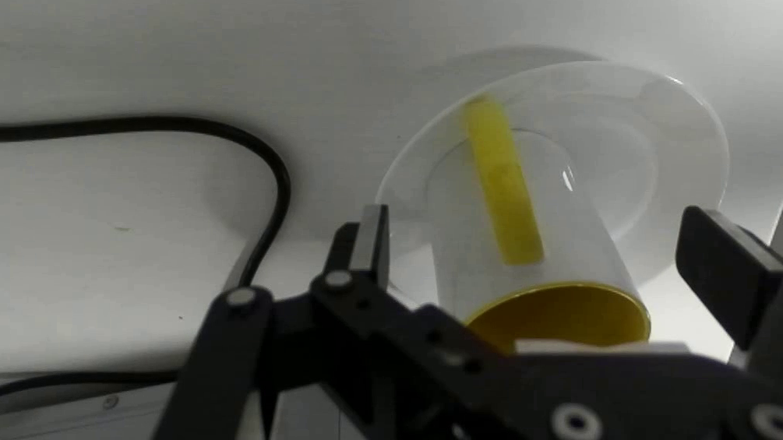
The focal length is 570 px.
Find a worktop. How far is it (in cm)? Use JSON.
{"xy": [130, 43], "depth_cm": 22.6}
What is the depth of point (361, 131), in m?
0.27
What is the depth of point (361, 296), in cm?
11.1
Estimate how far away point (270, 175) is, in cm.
27.6
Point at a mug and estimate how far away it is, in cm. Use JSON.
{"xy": [573, 246], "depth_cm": 21.0}
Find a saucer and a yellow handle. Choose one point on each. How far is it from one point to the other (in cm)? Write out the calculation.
Saucer: at (687, 145), depth ≈ 28.6 cm
Yellow handle: at (508, 191), depth ≈ 19.5 cm
Difference in the image plane ≈ 10.3 cm
Depth difference = 28.6 - 19.5 = 9.1 cm
Straight-line distance = sqrt(difference in the image plane^2 + depth difference^2) = sqrt(10.3^2 + 9.1^2) = 13.7 cm
